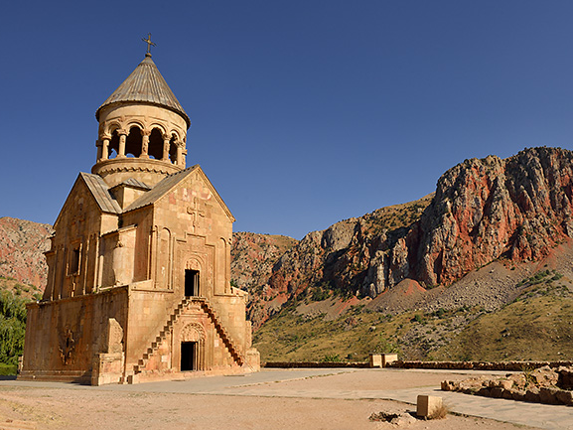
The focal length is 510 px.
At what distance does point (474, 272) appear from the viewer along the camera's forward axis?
78.2 meters

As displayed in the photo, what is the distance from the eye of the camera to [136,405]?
40.8 ft

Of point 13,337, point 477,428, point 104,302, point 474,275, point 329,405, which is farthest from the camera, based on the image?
point 474,275

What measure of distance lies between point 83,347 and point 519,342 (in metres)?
42.9

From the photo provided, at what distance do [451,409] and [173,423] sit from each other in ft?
17.5

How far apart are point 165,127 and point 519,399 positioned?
75.3 feet

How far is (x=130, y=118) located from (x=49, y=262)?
29.8 ft

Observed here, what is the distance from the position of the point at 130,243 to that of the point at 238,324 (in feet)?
21.8

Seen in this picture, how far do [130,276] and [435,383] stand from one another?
14.3 m

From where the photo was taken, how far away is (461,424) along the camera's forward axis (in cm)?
869

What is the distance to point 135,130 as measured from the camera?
3010cm

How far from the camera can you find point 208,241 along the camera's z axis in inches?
994

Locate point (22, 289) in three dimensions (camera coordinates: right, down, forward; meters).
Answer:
(-37.57, 10.59, 72.69)

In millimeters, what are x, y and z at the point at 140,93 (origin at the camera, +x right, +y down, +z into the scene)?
(-8168, -6774, 28615)

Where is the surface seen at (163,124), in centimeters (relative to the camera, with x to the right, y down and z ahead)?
(-685, -502, 2843)

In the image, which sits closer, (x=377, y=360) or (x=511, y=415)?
(x=511, y=415)

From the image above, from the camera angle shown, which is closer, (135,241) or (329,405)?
(329,405)

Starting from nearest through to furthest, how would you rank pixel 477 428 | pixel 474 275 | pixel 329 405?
1. pixel 477 428
2. pixel 329 405
3. pixel 474 275

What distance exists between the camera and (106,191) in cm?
2686

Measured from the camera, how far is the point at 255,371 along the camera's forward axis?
2490 cm

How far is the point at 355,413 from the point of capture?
10.2 m

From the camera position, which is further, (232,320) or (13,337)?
(13,337)

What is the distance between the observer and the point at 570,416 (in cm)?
863
